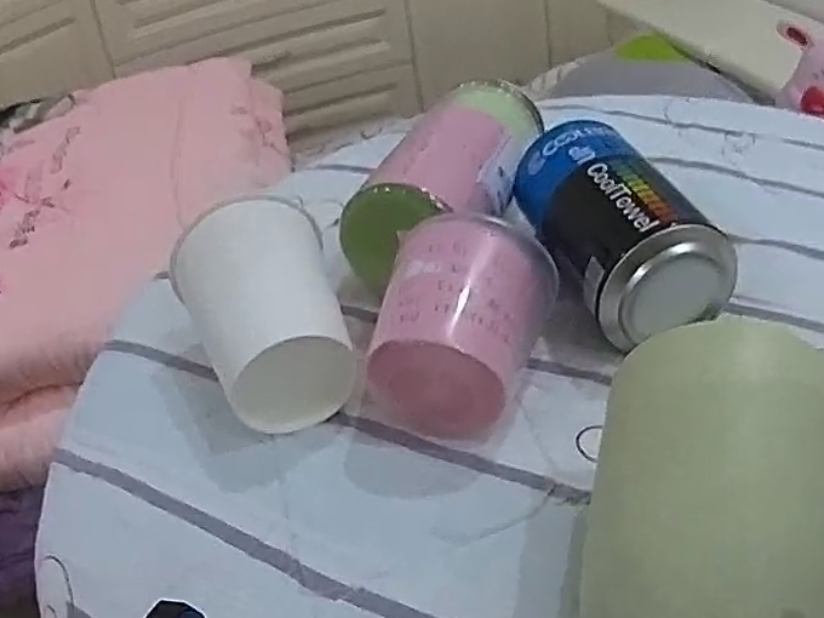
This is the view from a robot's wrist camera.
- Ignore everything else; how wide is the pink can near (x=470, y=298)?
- ~5.7 centimeters
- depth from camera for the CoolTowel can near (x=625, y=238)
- ~28.3 centimeters
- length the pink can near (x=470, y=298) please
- ~8.7 centimeters
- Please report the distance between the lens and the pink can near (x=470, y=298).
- ~26.7 centimeters
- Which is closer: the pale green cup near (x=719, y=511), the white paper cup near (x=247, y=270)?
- the pale green cup
